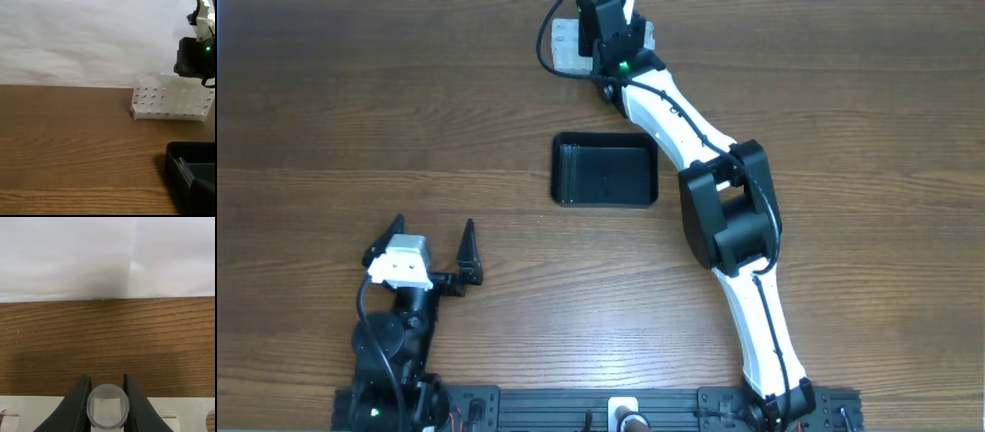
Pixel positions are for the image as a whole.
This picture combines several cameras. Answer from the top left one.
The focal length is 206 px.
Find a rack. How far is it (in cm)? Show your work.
Position in the image: (170, 101)
Edges: (131, 96), (214, 99)
Apparent span = √((214 - 131)² + (99 - 96)²) = 83 px
Actual span ≈ 19.1 cm
Distance from the camera = focal length · actual span / apparent span = 206 · 19.1 / 83 = 47.4 cm
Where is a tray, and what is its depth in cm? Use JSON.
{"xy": [177, 168], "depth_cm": 30.5}
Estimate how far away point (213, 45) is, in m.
0.329
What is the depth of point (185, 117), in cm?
49.4
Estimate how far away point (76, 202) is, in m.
0.286
